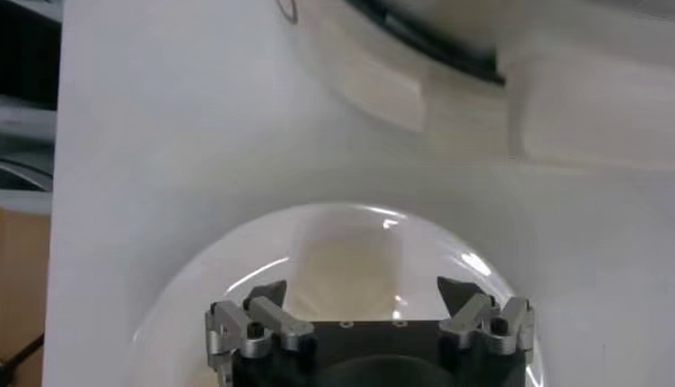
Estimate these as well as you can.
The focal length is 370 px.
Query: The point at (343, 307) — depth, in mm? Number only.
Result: 279
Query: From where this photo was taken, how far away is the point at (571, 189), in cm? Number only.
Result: 29.5
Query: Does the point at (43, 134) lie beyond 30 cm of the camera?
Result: Yes
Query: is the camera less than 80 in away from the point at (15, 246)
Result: Yes
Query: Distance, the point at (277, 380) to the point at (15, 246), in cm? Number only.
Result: 118.6
